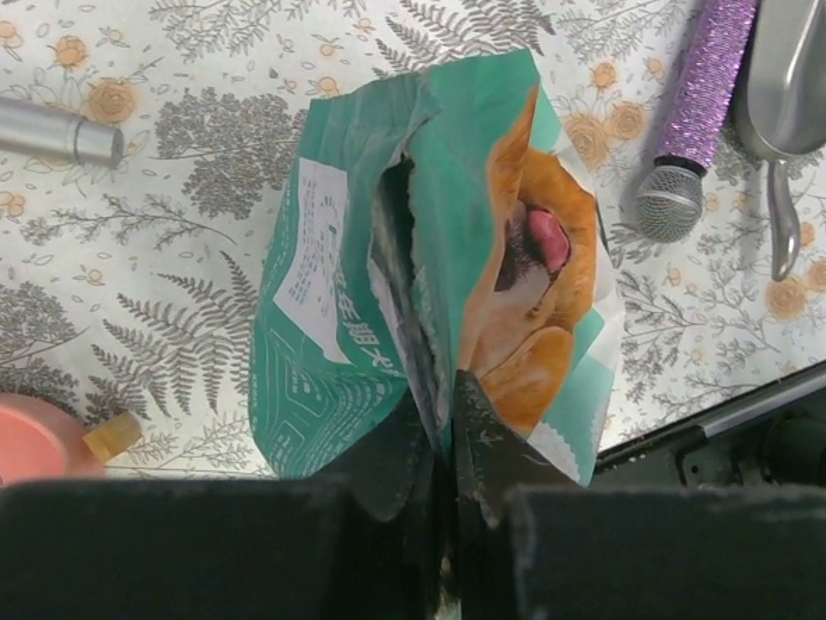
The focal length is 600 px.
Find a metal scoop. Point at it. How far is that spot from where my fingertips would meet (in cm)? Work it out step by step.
Where the fingertips would meet: pixel (447, 380), depth ≈ 14.9 cm
Metal scoop: pixel (786, 91), depth ≈ 47.1 cm
Ahead = object depth - fingertip depth = 47.1 - 14.9 = 32.2 cm
Right of the fingertips ≈ 26.2 cm
Down from the fingertips ≈ -18.7 cm
Total distance = sqrt(ahead^2 + right^2 + down^2) = sqrt(32.2^2 + 26.2^2 + (-18.7)^2) = 45.5 cm
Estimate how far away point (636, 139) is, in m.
0.476
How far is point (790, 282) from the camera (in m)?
0.510
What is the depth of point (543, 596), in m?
0.031
